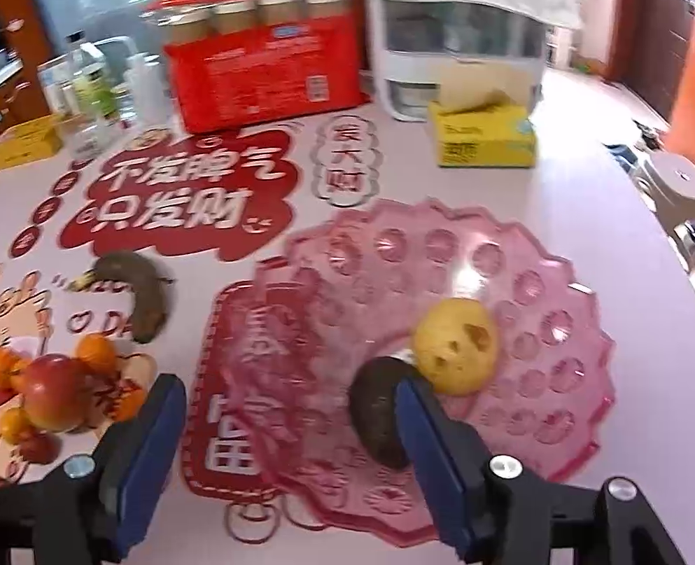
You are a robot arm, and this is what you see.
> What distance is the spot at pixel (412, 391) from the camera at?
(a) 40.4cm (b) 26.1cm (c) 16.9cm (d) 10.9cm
(d) 10.9cm
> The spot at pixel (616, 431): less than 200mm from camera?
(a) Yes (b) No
(b) No
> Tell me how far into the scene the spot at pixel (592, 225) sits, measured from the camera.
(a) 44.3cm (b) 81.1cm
(a) 44.3cm
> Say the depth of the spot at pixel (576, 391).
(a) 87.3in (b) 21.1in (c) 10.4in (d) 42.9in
(c) 10.4in
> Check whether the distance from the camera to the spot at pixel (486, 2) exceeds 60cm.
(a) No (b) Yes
(a) No
